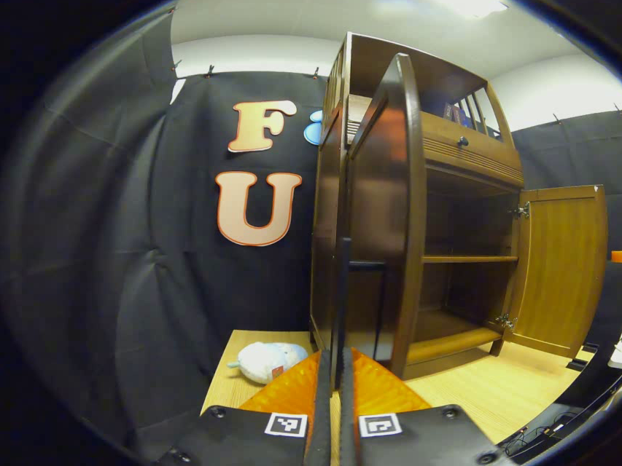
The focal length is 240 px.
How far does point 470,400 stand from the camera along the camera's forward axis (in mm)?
306

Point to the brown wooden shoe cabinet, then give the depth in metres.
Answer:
(467,150), 0.448 metres

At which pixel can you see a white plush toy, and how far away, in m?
(267, 360), 0.458 m

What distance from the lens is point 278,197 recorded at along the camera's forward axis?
84.0 cm

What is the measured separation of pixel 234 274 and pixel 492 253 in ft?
3.063

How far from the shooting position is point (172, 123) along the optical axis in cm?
76.4

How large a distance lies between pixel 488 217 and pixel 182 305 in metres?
1.196

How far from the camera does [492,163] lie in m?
0.455

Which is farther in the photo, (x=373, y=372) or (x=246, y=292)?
(x=246, y=292)

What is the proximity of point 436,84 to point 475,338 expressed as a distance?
1095 mm

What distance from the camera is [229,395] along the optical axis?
14.91 inches

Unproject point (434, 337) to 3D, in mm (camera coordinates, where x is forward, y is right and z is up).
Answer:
(572, 373, -363)

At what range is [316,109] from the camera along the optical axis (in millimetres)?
886

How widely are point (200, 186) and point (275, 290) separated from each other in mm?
557

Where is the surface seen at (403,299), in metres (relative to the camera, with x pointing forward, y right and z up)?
(0.143, 0.062, -0.051)

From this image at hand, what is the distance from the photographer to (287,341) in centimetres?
72.8

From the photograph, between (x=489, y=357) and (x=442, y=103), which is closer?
(x=489, y=357)

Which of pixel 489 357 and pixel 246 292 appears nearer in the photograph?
pixel 489 357

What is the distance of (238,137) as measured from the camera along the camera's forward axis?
2.754ft
